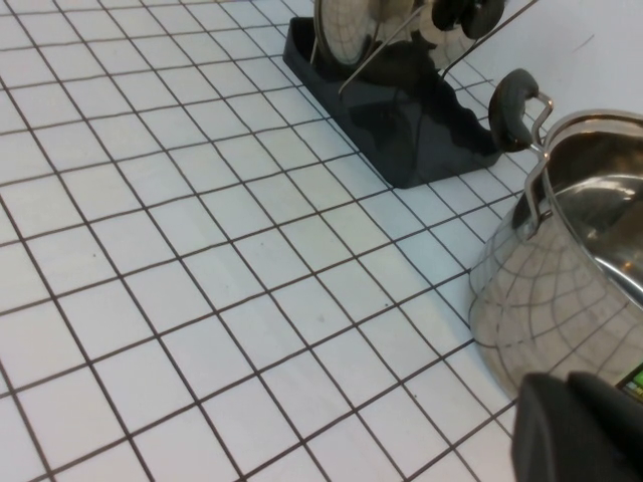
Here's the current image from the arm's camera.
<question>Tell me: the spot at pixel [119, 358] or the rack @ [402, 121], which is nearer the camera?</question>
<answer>The spot at pixel [119, 358] is nearer the lens.</answer>
